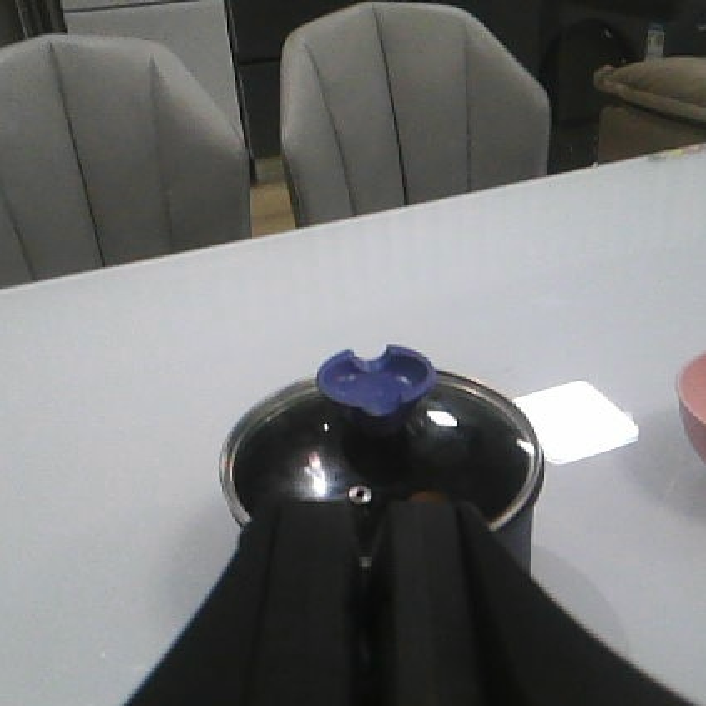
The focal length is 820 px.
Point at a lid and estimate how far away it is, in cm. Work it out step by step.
Pixel: (459, 443)
Edges: (231, 433), (537, 441)
Span in pixels = sqrt((537 - 231)^2 + (441 - 433)^2) = 306 px
Real span ≈ 16.8 cm
Depth = focal length * real span / span in pixels = 820 * 16.8 / 306 = 45.0 cm
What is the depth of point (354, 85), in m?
1.361
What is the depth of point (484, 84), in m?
1.382
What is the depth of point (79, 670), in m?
0.436
